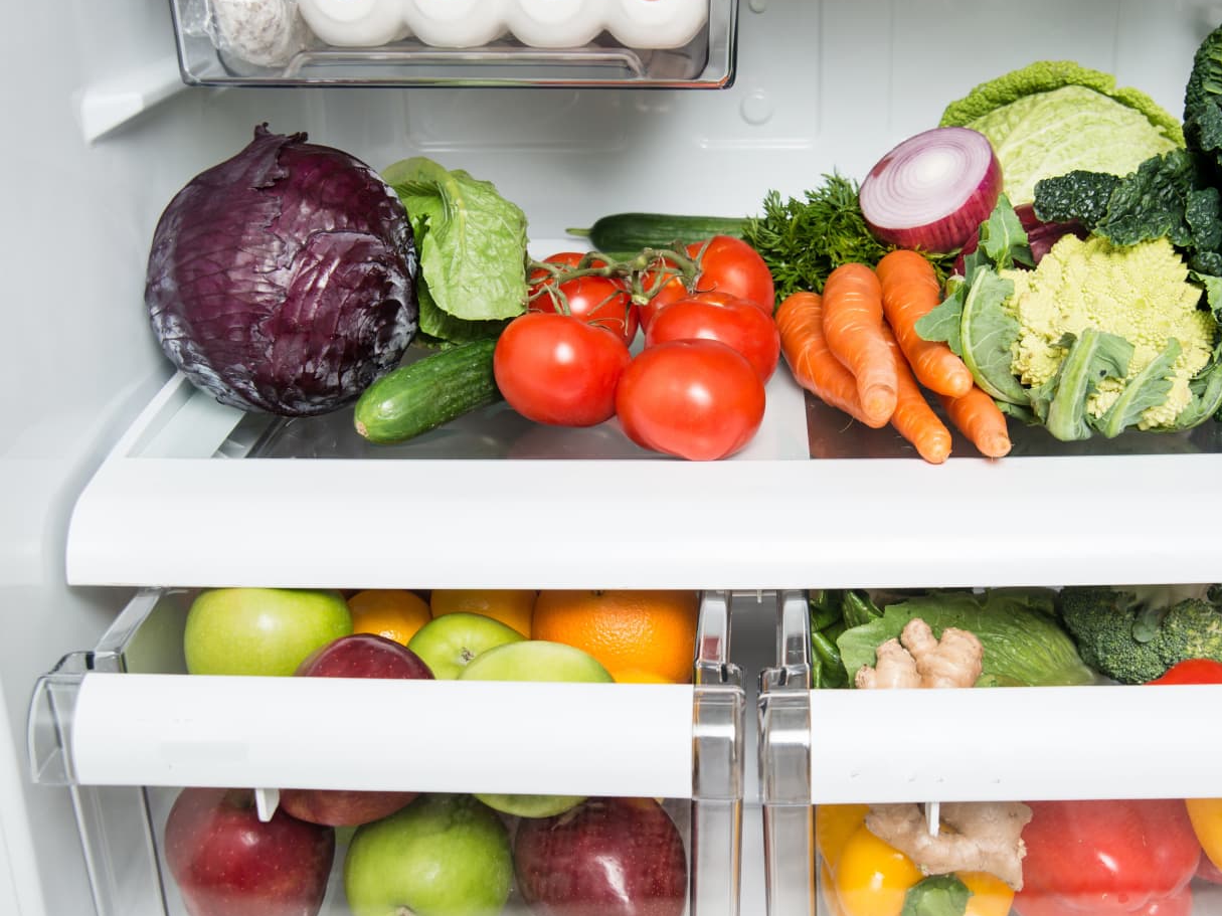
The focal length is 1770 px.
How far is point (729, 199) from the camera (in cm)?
124.1
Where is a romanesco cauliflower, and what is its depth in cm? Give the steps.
Position in the image: (1124, 314)
Edge pixels: (1017, 271), (1218, 400)
Size in pixels = √((1218 − 1017)² + (400 − 271)²) = 239 px
Actual size ≈ 12.5 cm
Distance = focal length × actual size ÷ size in pixels = 1770 × 12.5 ÷ 239 = 92.6 cm
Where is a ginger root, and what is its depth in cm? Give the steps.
Position in the image: (959, 820)
Edge pixels: (911, 621), (969, 872)
Size in pixels = √((969 − 911)² + (872 − 621)²) = 258 px
Actual size ≈ 12.5 cm
Distance = focal length × actual size ÷ size in pixels = 1770 × 12.5 ÷ 258 = 85.8 cm
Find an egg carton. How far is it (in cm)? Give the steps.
Position in the image: (500, 11)
Edge pixels: (301, 8), (705, 11)
Size in pixels = √((705 − 301)² + (11 − 8)²) = 404 px
Actual size ≈ 21.7 cm
Distance = focal length × actual size ÷ size in pixels = 1770 × 21.7 ÷ 404 = 95.1 cm
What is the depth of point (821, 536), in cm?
85.5
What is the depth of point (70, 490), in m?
0.878
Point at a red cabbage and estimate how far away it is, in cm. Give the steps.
Position in the image: (283, 278)
Edge pixels: (249, 410), (319, 145)
Size in pixels = √((319 − 249)² + (410 − 145)²) = 274 px
Actual size ≈ 14.7 cm
Distance = focal length × actual size ÷ size in pixels = 1770 × 14.7 ÷ 274 = 95.0 cm
